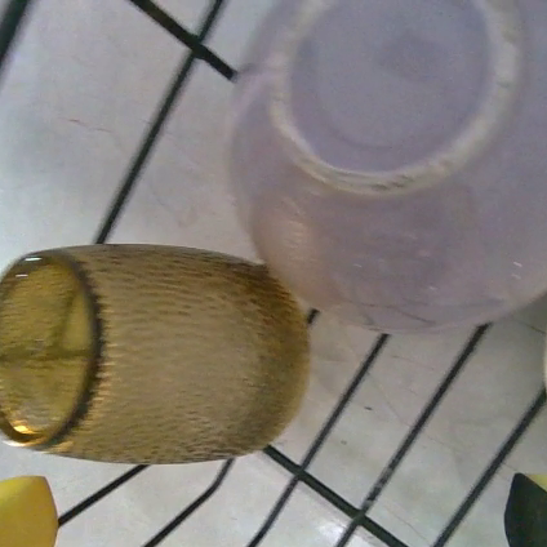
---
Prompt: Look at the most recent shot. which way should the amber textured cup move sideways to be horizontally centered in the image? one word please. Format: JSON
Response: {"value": "right"}

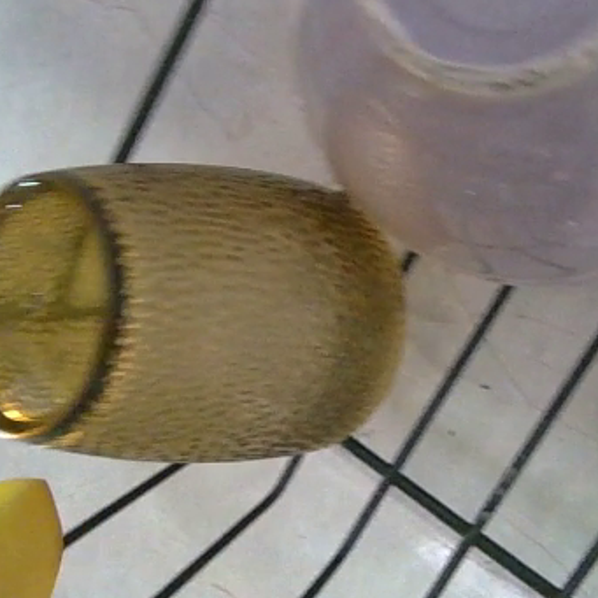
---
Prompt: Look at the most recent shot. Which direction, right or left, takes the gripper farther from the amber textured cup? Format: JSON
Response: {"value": "right"}

